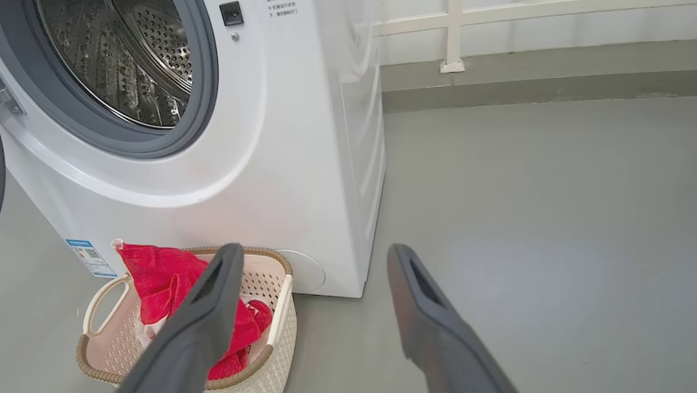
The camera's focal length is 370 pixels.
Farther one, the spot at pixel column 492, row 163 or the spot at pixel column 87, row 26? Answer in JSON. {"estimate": "spot at pixel column 492, row 163"}
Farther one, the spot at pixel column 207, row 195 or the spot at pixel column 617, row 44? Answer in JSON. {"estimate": "spot at pixel column 617, row 44"}
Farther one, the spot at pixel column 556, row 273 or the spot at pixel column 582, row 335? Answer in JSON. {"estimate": "spot at pixel column 556, row 273"}
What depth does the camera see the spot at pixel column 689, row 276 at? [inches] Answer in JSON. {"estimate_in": 23.3}
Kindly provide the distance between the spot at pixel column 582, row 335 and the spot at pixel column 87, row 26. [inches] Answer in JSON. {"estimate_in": 35.3}
